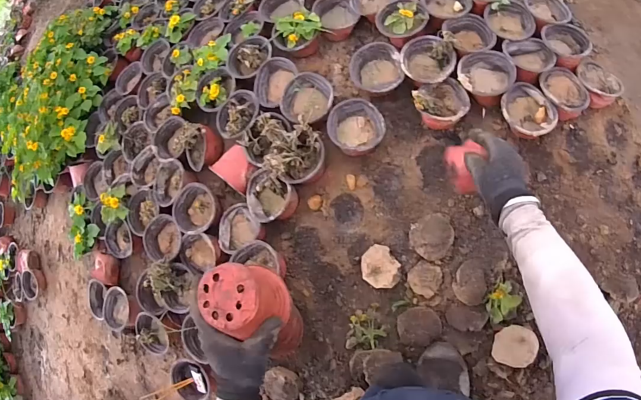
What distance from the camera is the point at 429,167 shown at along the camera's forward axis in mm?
640

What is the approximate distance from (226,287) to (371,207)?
35.4 centimetres

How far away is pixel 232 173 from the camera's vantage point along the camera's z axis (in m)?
0.698

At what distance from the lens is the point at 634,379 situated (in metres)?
0.206

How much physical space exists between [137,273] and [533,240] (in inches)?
34.43

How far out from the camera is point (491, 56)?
0.565 meters

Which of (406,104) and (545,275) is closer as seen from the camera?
(545,275)

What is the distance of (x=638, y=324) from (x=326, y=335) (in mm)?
597

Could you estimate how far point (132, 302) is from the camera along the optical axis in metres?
0.851

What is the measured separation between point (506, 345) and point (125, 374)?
3.061 feet

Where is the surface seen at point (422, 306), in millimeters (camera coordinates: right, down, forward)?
(167, 179, 582)

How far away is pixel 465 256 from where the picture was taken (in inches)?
22.34

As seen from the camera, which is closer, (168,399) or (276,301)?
(276,301)

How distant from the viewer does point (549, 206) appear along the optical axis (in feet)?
1.804

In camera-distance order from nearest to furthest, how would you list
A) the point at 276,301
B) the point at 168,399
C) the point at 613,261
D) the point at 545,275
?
the point at 545,275, the point at 276,301, the point at 613,261, the point at 168,399

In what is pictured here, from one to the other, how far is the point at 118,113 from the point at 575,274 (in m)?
1.007

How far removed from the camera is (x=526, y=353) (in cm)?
47.3

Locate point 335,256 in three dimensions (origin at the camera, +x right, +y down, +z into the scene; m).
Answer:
(0.027, 0.102, 0.667)

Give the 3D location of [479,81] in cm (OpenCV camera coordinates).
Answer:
(27.5, -22.0, 59.2)

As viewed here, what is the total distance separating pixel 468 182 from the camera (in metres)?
0.494

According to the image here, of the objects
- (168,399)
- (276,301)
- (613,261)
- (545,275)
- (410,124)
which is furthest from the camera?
(168,399)

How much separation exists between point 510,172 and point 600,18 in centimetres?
56.6

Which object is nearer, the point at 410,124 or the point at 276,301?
the point at 276,301
